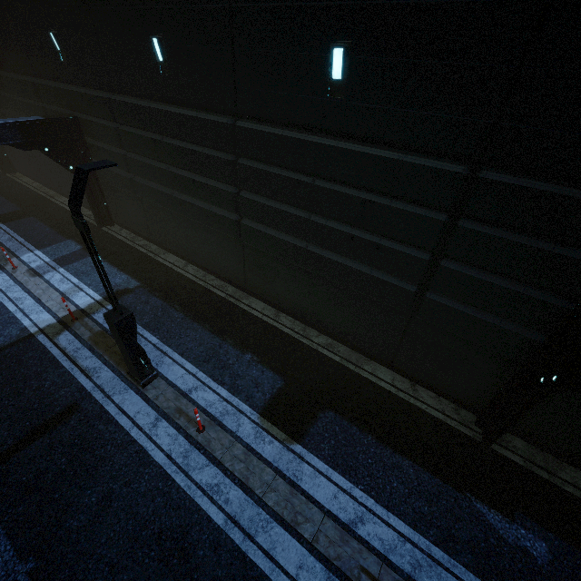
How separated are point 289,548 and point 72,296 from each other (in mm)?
10690

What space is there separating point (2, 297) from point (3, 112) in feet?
44.4

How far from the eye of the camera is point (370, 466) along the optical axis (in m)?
6.79

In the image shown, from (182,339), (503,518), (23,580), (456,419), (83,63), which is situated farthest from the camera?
(83,63)

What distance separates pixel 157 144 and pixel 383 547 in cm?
1269

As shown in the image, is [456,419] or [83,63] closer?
[456,419]

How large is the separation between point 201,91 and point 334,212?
514 cm

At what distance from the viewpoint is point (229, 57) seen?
7.15 metres

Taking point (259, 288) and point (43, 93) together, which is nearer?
point (259, 288)

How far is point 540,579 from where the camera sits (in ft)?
17.8

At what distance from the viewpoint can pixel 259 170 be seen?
8039 mm

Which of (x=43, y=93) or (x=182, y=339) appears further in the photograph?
(x=43, y=93)

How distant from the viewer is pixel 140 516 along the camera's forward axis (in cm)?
581

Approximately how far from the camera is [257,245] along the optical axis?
9594 mm

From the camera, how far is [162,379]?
8.22 m

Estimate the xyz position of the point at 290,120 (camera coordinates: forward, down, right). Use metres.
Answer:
(7.02, -4.11, 0.01)

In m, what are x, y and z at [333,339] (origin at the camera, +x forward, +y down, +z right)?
(9.81, 1.64, 1.46)

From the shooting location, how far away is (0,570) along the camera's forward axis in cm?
512

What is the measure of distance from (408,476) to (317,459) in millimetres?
2093

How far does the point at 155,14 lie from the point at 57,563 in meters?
12.6

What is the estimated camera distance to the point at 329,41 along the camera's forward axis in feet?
18.9

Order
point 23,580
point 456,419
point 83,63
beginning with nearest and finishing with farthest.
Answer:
point 23,580 → point 456,419 → point 83,63

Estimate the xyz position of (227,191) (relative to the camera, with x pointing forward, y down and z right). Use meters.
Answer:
(9.16, -3.13, -1.99)
